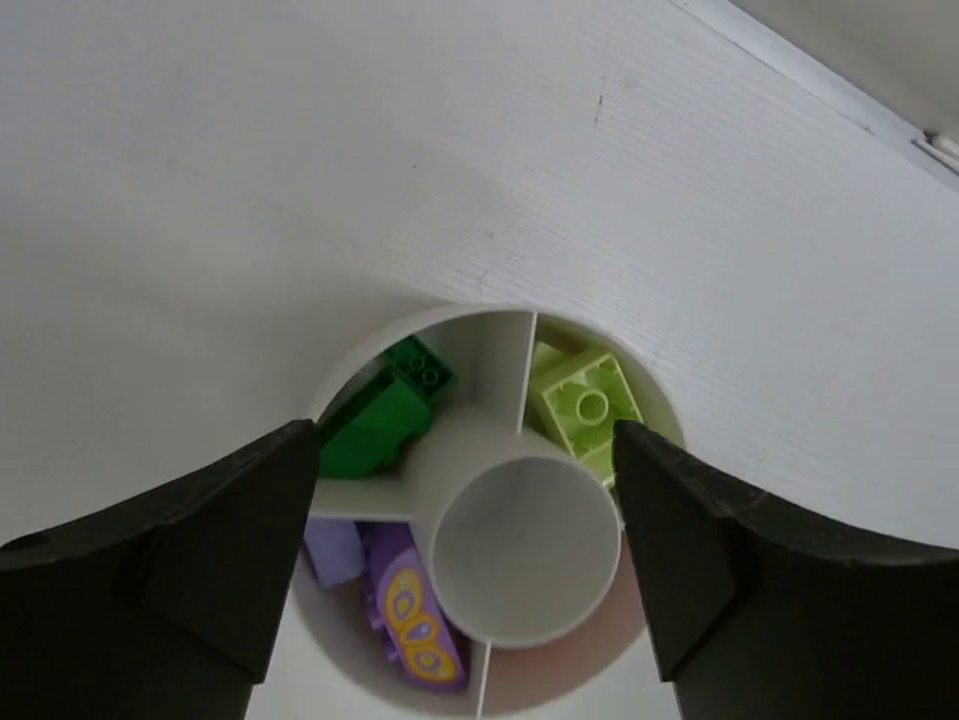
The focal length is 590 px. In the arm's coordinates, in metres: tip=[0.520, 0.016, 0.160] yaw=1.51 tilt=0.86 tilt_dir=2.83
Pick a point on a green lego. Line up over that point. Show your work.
Green lego: at (364, 435)
Where the gripper would land: (414, 400)
Offset right in the picture ~ -0.019 m
Offset up in the picture ~ -0.012 m
Picture right, in the arm's axes = (cos(yaw), sin(yaw)) = (cos(1.51), sin(1.51)) = (0.061, 0.998)
Picture up, in the arm's axes = (-sin(yaw), cos(yaw)) = (-0.998, 0.061)
Move = offset right * picture right + offset up * picture up = -0.019 * (0.061, 0.998) + (-0.012) * (-0.998, 0.061) = (0.011, -0.020) m
Target = tip + move = (0.520, 0.016) + (0.011, -0.020) = (0.531, -0.004) m
Distance to move = sqrt(0.011**2 + (-0.020)**2) = 0.023 m
Lined up already (within 0.02 m)? 0.023 >= 0.02, so no
